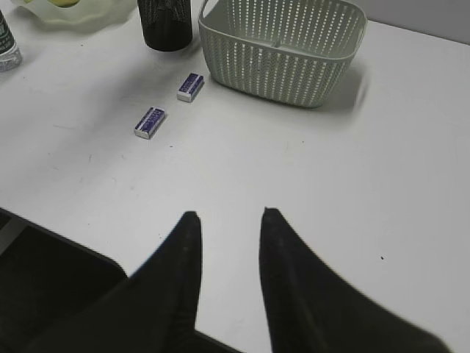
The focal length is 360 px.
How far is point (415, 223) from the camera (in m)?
0.387
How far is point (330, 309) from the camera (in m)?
0.067
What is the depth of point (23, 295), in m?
1.061
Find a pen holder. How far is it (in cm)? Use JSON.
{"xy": [164, 26], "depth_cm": 53.3}
